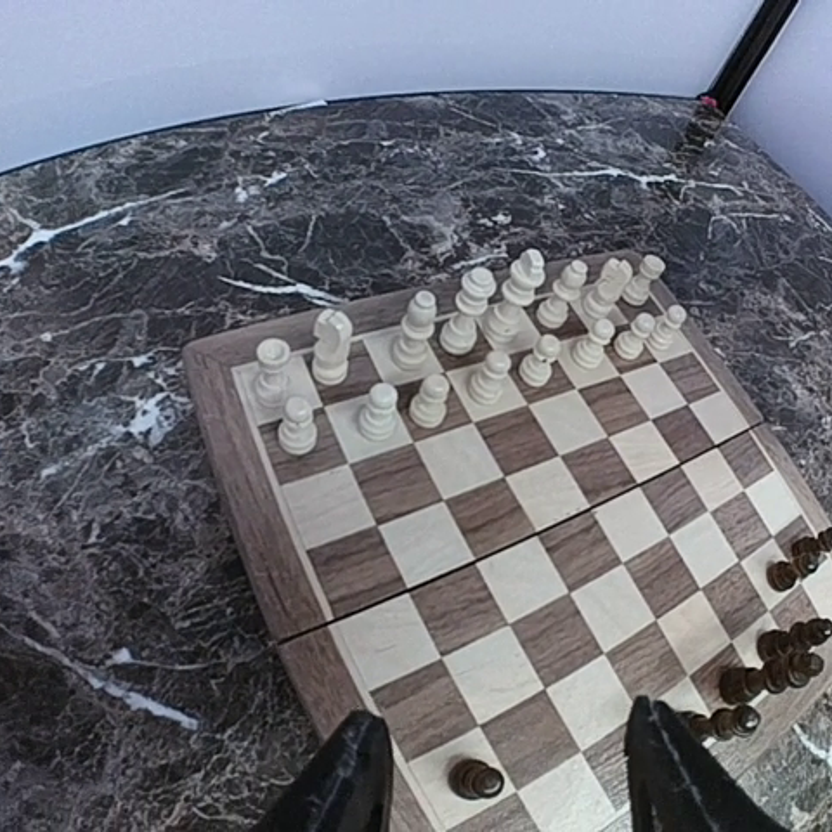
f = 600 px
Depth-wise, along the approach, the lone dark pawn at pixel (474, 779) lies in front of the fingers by 0.045 meters.
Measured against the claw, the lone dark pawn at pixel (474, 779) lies left.
